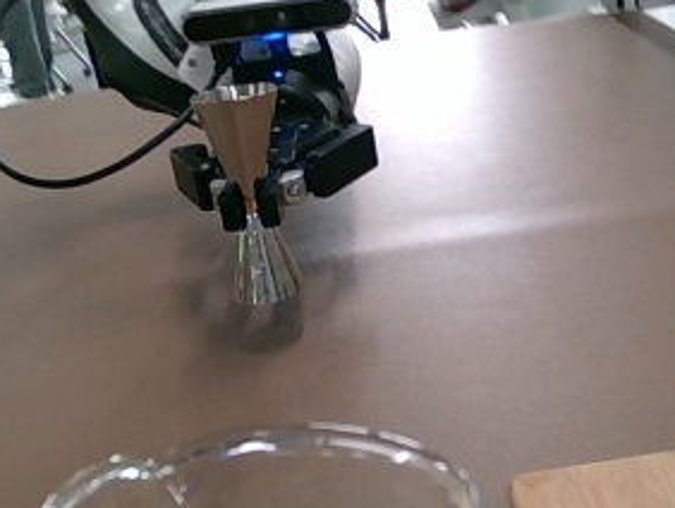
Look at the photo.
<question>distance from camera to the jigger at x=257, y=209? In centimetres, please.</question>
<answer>Looks like 53.6 centimetres.</answer>
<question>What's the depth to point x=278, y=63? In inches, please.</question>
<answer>Roughly 22.4 inches.</answer>
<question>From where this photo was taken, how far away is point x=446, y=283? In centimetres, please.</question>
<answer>It's 57.5 centimetres away.</answer>
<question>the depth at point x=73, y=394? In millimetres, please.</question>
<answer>Estimated at 525 millimetres.</answer>
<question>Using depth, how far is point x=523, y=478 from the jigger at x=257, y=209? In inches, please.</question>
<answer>9.4 inches</answer>
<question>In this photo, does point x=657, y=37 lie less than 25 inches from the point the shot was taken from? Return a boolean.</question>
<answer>False</answer>
